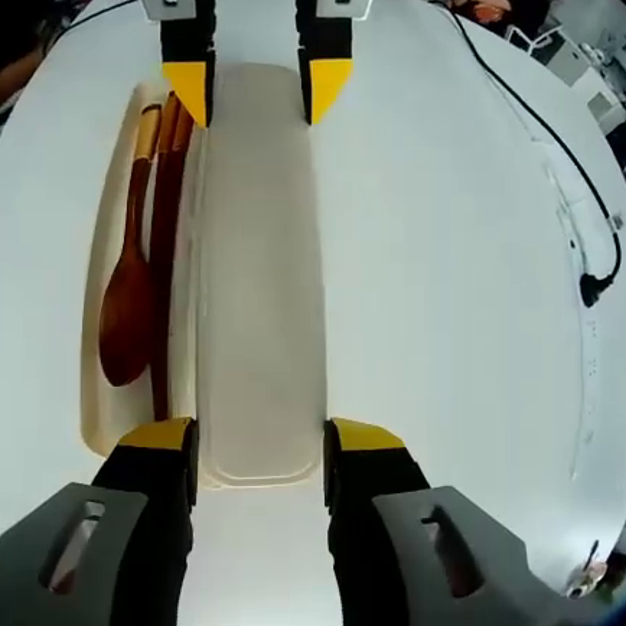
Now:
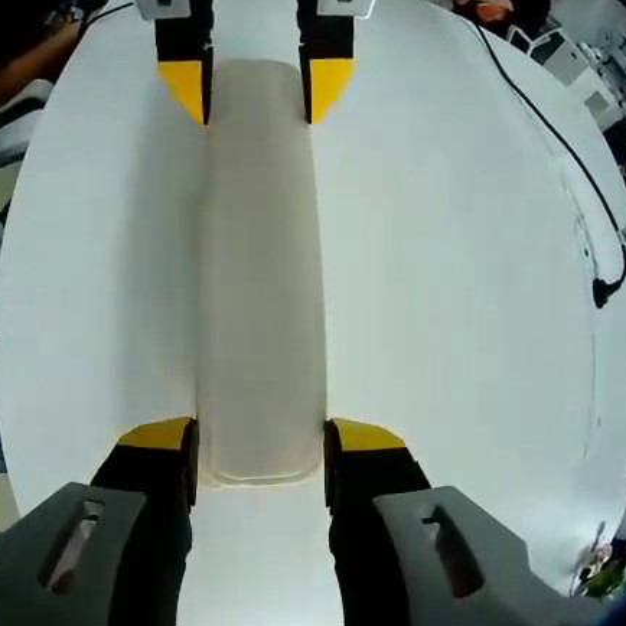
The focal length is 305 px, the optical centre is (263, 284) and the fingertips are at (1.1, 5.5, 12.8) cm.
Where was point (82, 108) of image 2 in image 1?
[56, 109]
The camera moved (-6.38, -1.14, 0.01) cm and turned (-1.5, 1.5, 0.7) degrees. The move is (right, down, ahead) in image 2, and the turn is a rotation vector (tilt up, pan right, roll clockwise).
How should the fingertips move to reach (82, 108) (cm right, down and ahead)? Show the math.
Same point in image 1: (56, 109)
Lens distortion: too large to triangulate
Depth by eye ≈ 18.6 cm
Right of the camera ≈ -14.8 cm
Down from the camera ≈ -14.4 cm
Offset = (right, down, depth) - fingertips = (-14.8, -14.4, 18.6) - (1.1, 5.5, 12.8) = (-15.9, -19.9, 5.8) cm
Between the fingers? no
